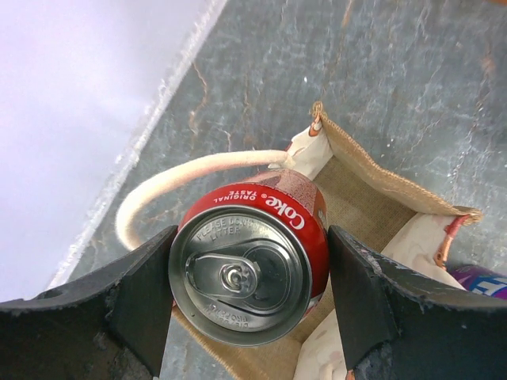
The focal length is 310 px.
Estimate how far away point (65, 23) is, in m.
0.29
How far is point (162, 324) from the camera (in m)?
0.11
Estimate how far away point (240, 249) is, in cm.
11.3
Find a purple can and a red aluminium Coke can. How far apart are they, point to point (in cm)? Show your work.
Purple can: pixel (479, 280), depth: about 26.6 cm
Red aluminium Coke can: pixel (249, 257), depth: about 11.2 cm
Offset across the image: about 20.3 cm
Depth offset = 26.6 - 11.2 = 15.4 cm
Total distance = sqrt(offset across the image^2 + depth offset^2) = sqrt(20.3^2 + 15.4^2) = 25.5 cm
